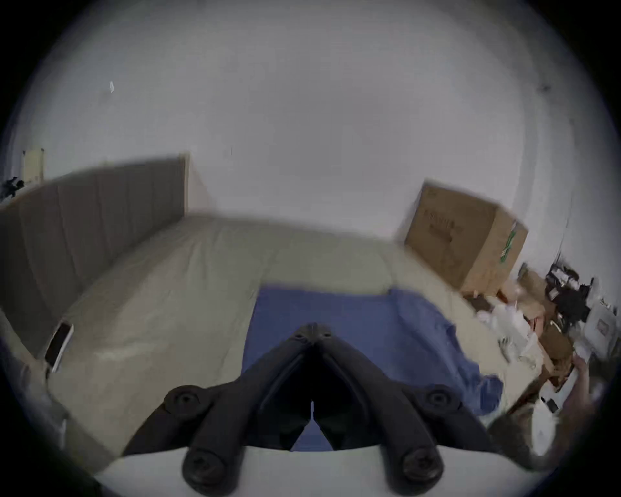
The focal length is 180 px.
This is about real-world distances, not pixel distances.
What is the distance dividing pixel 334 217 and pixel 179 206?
2.982ft

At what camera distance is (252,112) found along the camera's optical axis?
818mm

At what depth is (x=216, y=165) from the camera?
3.020 ft

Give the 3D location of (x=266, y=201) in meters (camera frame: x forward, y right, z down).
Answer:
(1.036, -0.263, -0.281)

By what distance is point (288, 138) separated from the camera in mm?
898

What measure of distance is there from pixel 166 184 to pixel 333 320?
92.8 centimetres

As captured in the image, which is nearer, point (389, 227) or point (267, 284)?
point (267, 284)

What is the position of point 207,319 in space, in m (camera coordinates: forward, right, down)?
(0.384, -0.253, 0.171)

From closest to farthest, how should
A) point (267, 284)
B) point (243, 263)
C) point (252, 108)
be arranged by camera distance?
1. point (267, 284)
2. point (243, 263)
3. point (252, 108)

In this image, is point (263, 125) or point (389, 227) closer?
point (263, 125)

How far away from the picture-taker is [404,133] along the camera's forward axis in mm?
895

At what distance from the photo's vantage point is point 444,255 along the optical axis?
86.9 cm

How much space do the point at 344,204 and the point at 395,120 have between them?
24.78 inches

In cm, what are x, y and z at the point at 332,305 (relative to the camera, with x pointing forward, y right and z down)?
(52.9, 6.5, 16.8)

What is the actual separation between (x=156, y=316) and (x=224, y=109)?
1086 mm

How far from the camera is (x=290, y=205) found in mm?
1056

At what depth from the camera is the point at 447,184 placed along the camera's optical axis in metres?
1.030

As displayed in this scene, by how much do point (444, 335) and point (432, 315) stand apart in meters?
0.097

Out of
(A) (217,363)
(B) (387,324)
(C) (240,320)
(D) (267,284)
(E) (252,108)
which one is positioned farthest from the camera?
(E) (252,108)

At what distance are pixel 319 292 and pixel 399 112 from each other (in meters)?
1.134

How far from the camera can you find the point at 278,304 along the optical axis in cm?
49.2

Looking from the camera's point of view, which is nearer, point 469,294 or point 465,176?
point 469,294

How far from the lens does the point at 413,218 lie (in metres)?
1.135
